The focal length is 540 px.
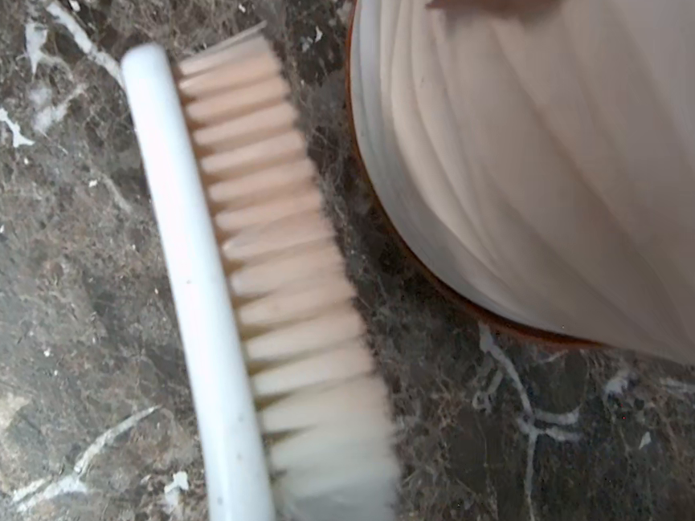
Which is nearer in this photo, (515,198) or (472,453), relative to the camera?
(515,198)

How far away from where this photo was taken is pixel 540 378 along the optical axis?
0.282 metres

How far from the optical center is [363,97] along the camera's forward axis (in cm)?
20.3

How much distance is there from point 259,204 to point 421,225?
115 millimetres

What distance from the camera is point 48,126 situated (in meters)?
0.208

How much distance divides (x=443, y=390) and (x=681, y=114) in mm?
187

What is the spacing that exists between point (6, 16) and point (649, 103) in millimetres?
226

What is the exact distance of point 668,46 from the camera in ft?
0.304

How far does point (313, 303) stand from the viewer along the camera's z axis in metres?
0.088

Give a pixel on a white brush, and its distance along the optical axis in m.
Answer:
(204,287), 0.082 m

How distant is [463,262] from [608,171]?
3.03 inches

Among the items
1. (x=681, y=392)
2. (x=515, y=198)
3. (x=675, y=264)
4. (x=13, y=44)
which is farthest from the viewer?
(x=681, y=392)

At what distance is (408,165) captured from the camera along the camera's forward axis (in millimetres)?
186

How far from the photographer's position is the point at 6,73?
0.202 meters

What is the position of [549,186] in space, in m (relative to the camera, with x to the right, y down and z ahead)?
(0.043, -0.015, 0.134)

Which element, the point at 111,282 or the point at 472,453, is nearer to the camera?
the point at 111,282

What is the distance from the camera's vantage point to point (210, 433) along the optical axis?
0.078 metres

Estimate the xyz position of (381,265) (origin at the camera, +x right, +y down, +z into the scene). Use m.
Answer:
(0.013, 0.002, 0.256)
